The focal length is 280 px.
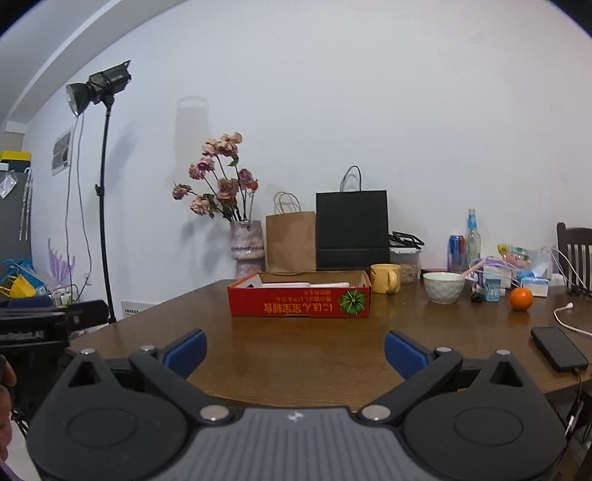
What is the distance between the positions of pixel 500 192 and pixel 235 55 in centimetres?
135.6

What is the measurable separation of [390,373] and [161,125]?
1502mm

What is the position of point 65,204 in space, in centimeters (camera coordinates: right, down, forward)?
(-176.5, -47.6, 150.5)

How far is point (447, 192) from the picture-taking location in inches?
36.23

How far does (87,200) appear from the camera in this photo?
4.625 ft

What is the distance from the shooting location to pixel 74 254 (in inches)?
59.97

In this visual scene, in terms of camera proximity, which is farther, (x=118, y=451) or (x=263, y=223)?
(x=263, y=223)

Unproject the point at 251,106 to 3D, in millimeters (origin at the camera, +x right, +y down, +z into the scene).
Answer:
(-203, -712, 1063)

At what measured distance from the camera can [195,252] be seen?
1.237 m

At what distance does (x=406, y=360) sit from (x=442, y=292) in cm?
61.5

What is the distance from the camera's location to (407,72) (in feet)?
2.853

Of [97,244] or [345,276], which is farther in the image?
[97,244]

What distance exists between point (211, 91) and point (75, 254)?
58.12 inches

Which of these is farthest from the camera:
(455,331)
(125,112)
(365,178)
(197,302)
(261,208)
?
(125,112)

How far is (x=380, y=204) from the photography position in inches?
35.21

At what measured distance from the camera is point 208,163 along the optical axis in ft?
2.904

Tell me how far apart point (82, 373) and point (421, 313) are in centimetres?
64.2

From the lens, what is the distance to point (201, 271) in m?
1.240

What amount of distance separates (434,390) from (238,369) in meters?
0.365

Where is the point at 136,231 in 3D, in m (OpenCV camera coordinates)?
(-0.879, -0.194, 1.316)

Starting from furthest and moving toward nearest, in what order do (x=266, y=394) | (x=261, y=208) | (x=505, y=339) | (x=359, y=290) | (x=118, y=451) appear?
1. (x=261, y=208)
2. (x=359, y=290)
3. (x=505, y=339)
4. (x=266, y=394)
5. (x=118, y=451)

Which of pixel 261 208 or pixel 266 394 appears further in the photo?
pixel 261 208

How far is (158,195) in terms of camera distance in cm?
124.9
